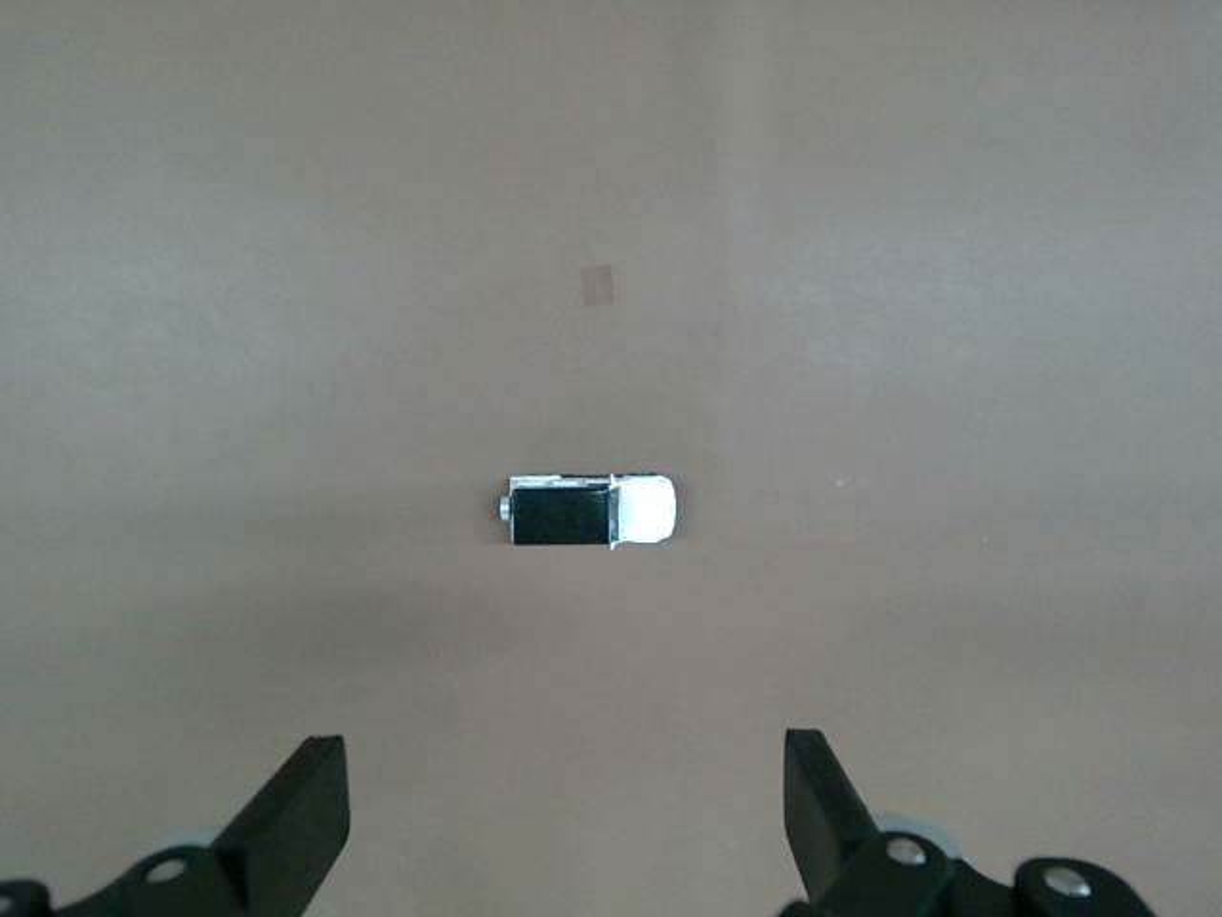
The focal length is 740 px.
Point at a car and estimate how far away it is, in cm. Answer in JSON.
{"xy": [613, 511], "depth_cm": 54.9}
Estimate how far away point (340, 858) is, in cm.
62.0
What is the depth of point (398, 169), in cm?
55.2
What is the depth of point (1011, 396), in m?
0.58
